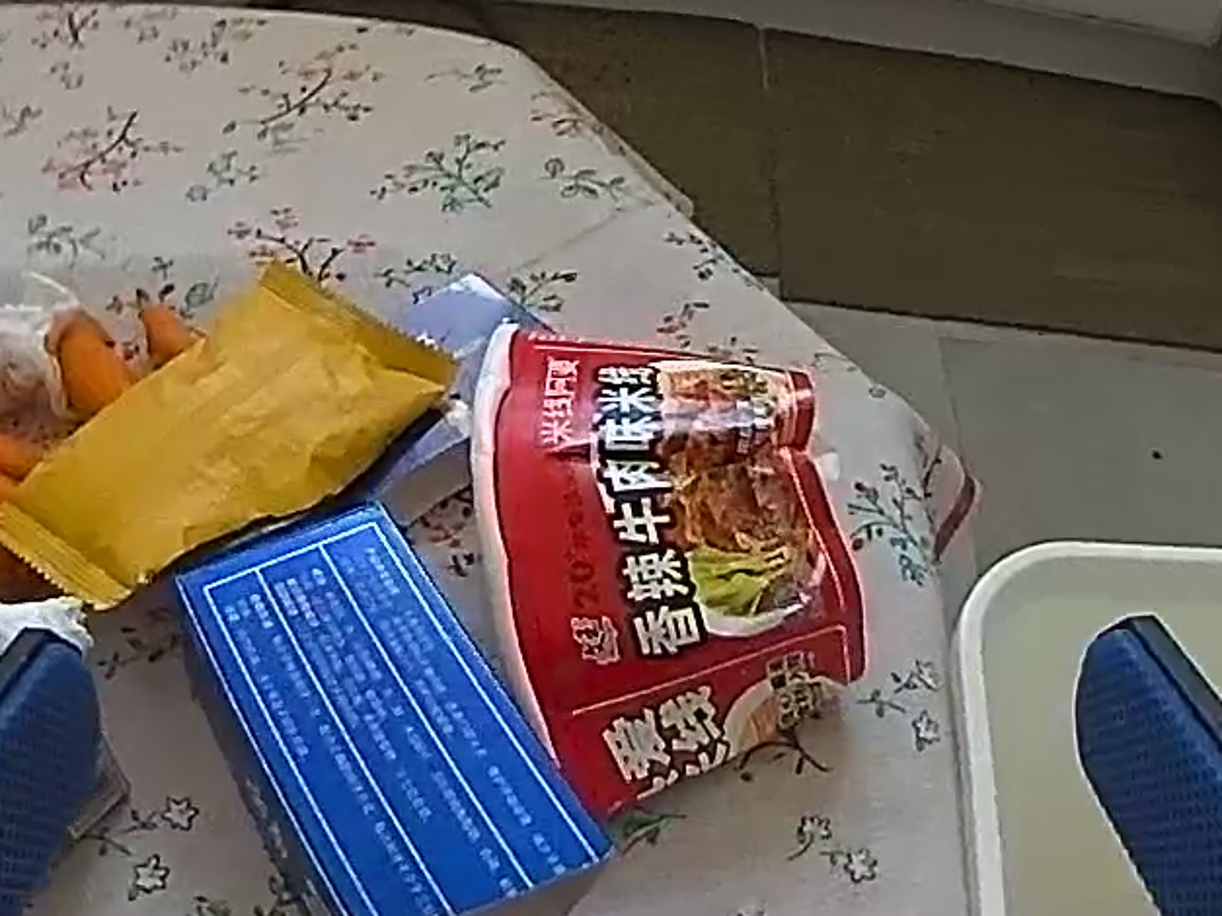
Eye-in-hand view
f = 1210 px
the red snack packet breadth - 8.2 cm
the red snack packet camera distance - 27.8 cm
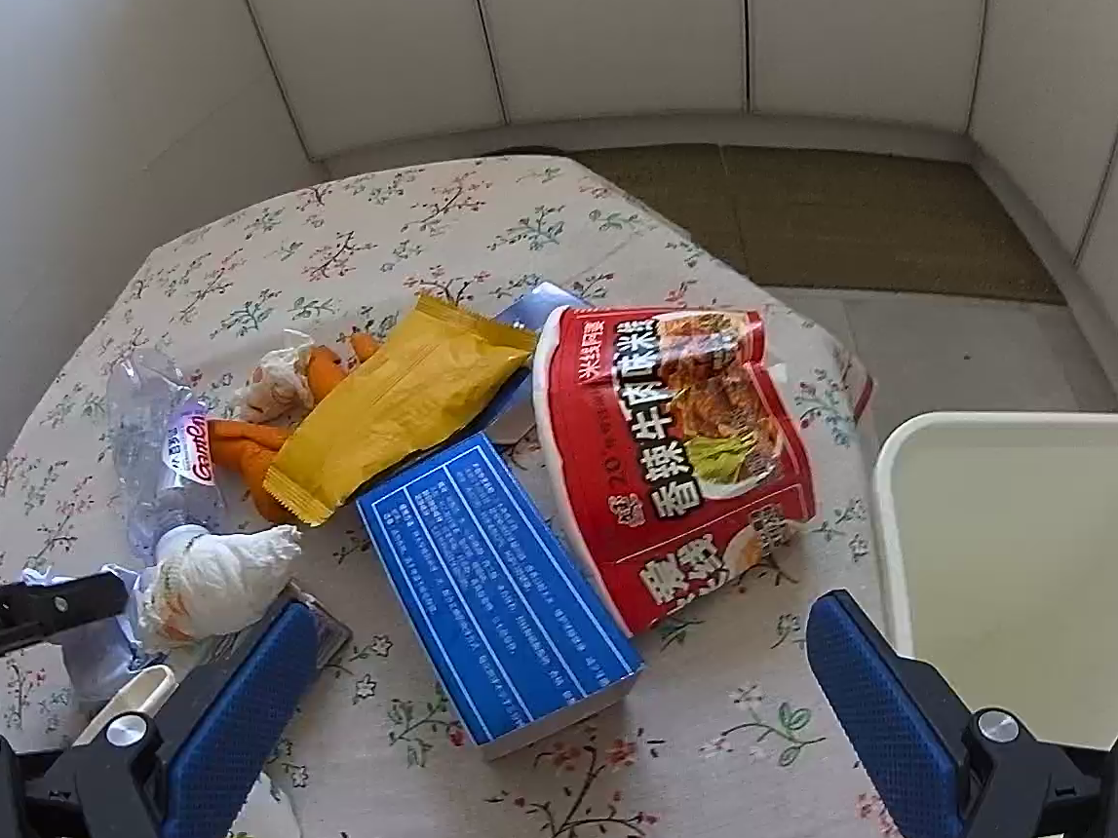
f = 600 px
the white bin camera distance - 26.9 cm
